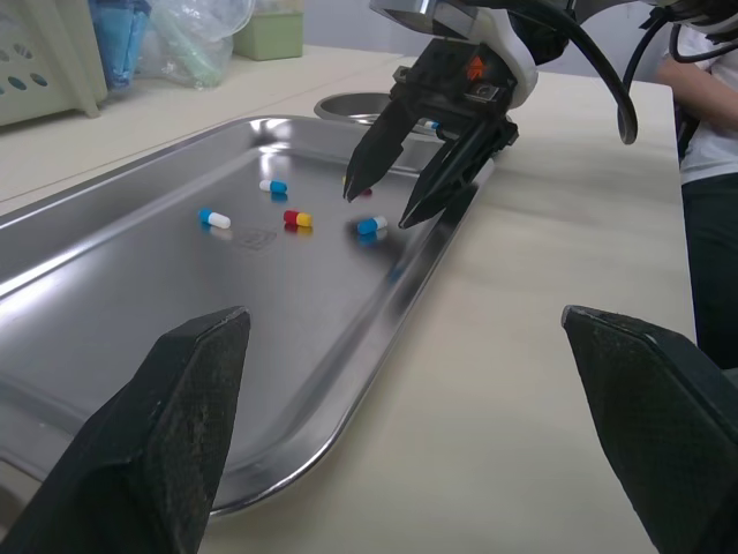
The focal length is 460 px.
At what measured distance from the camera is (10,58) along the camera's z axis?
0.386m

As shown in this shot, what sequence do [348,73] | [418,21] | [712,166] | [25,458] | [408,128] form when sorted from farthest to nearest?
1. [712,166]
2. [348,73]
3. [408,128]
4. [418,21]
5. [25,458]

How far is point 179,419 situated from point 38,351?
16.1 cm

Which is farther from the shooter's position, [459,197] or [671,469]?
[459,197]

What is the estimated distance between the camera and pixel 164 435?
6.0 centimetres

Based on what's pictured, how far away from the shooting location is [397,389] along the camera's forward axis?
16.8cm

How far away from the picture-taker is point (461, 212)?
23.7 centimetres

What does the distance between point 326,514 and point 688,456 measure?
0.097 meters

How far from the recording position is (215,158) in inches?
13.41

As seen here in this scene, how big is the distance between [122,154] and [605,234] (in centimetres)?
37.0

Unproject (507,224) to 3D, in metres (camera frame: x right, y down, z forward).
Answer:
(0.081, -0.032, 0.275)

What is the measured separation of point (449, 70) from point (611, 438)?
0.677 ft

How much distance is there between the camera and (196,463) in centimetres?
6.9

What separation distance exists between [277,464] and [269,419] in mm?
39

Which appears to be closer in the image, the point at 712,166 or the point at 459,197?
the point at 459,197

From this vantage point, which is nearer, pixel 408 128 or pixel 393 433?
pixel 393 433

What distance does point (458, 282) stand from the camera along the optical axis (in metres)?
0.225

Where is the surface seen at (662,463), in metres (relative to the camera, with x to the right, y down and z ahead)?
(0.044, 0.028, 0.069)

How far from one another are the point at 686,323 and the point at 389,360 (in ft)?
0.454

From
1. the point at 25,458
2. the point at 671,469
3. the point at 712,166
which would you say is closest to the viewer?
the point at 671,469

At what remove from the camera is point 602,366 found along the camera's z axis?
0.284ft

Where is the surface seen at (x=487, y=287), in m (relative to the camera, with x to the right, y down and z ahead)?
(0.055, 0.005, 0.222)

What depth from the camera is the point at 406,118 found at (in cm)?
27.5
